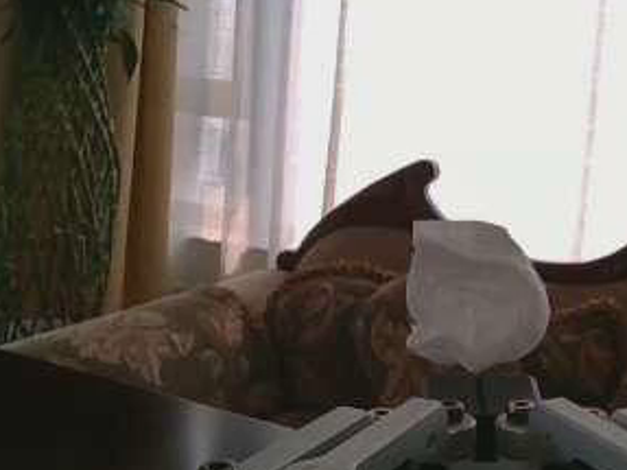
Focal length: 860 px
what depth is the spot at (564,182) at The camera is separated from the spot at (564,182) by 230.9 centimeters.
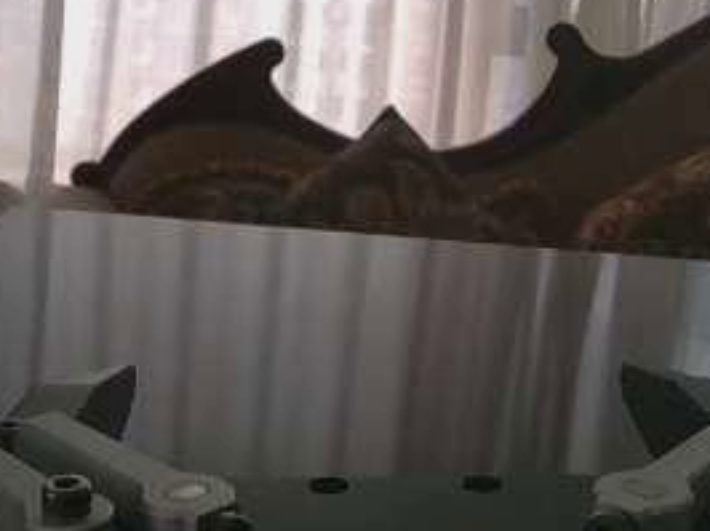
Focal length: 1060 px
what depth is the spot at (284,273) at The camera is separated from the spot at (284,273) by 60.9 centimeters.
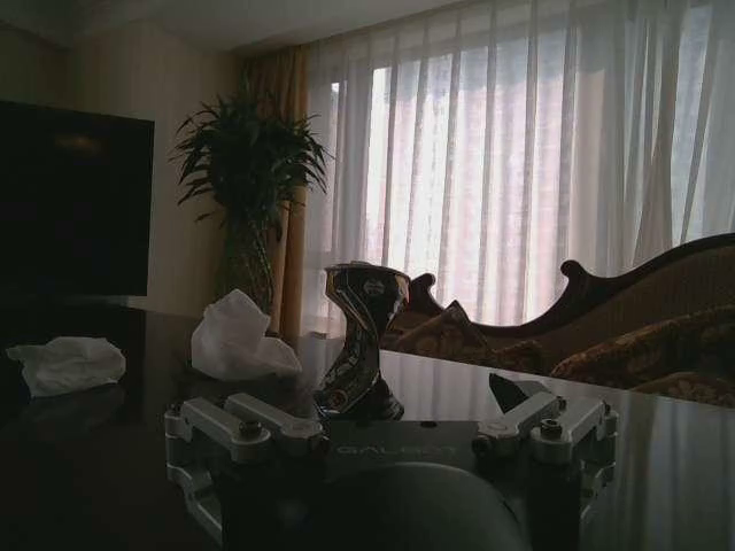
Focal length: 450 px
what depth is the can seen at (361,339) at The camera is separated from the can seen at (361,339) by 25.1 centimeters.
